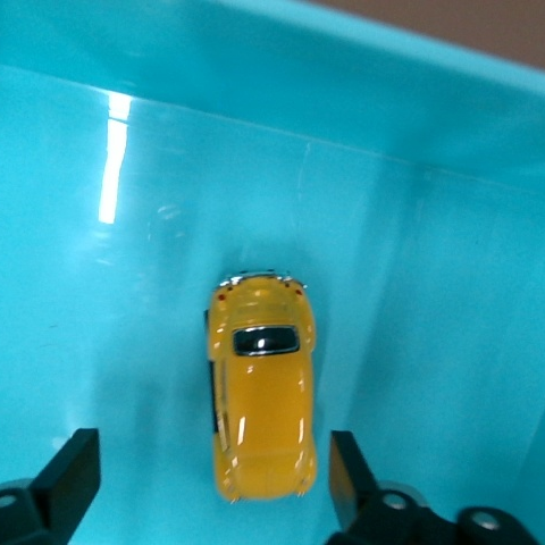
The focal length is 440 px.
Input: gripper to the car at (261, 402) move?? left right up down fwd back
Use inches. Answer in JSON. Use signs: + is right and down and forward.
Output: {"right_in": 0.7, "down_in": -0.6, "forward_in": 0.0}
